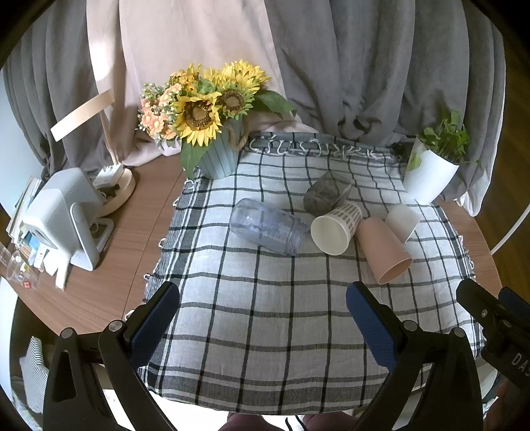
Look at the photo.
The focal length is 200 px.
Out of the patterned paper cup at (334,229) and the checked cloth at (262,334), which is closer in?
The checked cloth

At what distance from the camera does the tan cup at (389,259) appear?
27.1 centimetres

What width must the gripper clear to close on the patterned paper cup at (334,229)?
6.6 centimetres

